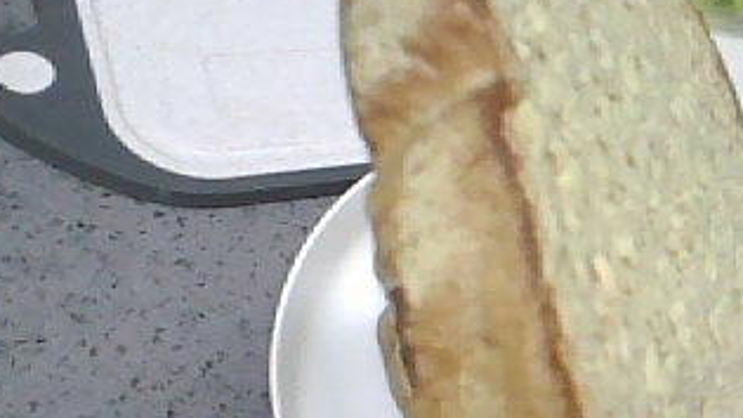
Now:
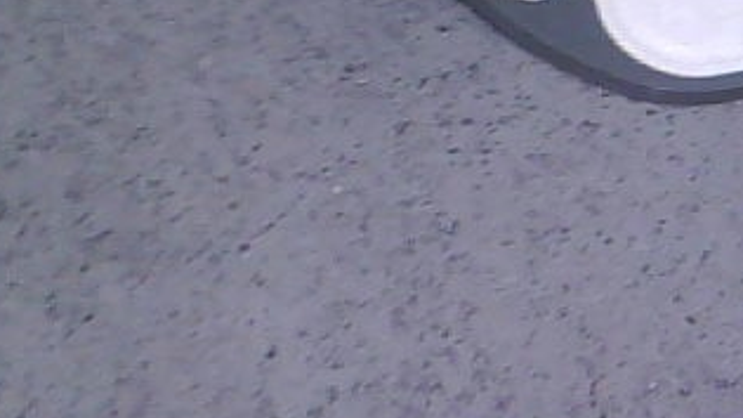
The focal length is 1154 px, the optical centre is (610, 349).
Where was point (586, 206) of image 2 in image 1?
[69, 314]
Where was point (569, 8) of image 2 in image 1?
[68, 102]
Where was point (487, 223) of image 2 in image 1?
out of view
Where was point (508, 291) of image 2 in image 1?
out of view
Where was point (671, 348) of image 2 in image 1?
out of view
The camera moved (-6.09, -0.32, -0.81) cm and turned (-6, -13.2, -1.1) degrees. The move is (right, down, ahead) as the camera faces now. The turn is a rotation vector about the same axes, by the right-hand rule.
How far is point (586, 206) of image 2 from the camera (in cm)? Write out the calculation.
Match in image 1: (69, 314)
Lens distortion: small
With the camera's turn undone = (69, 314) rotated by (6, 13.2, 1.1) degrees = (365, 192)
Parallax in x = 365 − 586 = -221 px
Pixels from centre = 365 − 610 = -245 px
Depth = (focal length × move right − pixels from centre × move ahead) / parallax = (1154 × (-6.09) − (-245) × (-0.81)) / (-221) = (-7027.86 − 198.45) / (-221) = -7226.31 / (-221) = 32.7 cm
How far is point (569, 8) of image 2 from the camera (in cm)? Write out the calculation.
Match in image 1: (68, 102)
Lens distortion: small
With the camera's turn undone = (68, 102) rotated by (6, 13.2, 1.1) degrees = (361, -12)
Parallax in x = 361 − 569 = -208 px
Pixels from centre = 361 − 610 = -249 px
Depth = (focal length × move right − pixels from centre × move ahead) / parallax = (1154 × (-6.09) − (-249) × (-0.81)) / (-208) = (-7027.86 − 201.69) / (-208) = -7229.55 / (-208) = 34.8 cm
